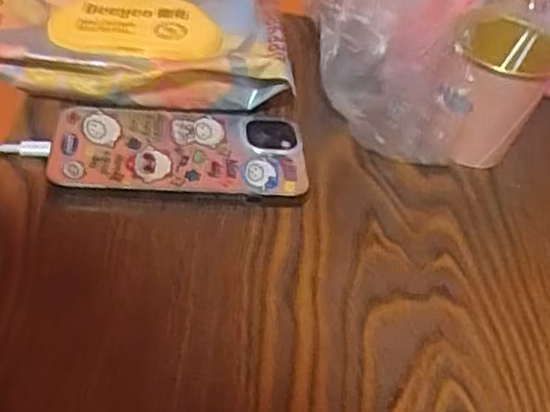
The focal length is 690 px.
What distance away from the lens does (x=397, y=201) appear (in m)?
0.416

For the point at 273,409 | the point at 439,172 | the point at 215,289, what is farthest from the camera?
the point at 439,172

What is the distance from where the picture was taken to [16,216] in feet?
1.205

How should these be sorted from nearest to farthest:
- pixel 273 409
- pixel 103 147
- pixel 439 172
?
pixel 273 409, pixel 103 147, pixel 439 172

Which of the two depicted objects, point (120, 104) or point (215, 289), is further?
point (120, 104)

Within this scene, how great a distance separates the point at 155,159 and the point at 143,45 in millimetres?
93

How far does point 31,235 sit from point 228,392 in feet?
0.457

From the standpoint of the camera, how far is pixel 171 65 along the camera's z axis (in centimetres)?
43.3

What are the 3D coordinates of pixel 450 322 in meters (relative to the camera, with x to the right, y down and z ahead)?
(0.087, 0.058, 0.352)

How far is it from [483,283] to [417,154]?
0.099m

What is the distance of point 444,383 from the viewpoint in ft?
1.065

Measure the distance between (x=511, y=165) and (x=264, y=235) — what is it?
0.584 ft

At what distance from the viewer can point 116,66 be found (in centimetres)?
42.8

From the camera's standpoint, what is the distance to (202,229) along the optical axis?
0.380 m

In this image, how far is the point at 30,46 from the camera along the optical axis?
0.426 metres

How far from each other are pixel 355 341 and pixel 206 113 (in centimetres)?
18.4

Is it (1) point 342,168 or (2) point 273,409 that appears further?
(1) point 342,168

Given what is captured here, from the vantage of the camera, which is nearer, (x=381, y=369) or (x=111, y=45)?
(x=381, y=369)

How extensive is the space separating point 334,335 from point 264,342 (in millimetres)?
34

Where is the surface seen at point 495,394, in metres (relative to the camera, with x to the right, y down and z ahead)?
(0.100, 0.087, 0.325)

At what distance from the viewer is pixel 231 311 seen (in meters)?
0.340

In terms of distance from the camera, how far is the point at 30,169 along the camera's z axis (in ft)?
1.296

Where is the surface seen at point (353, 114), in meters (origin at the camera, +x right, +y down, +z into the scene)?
(0.052, -0.060, 0.466)
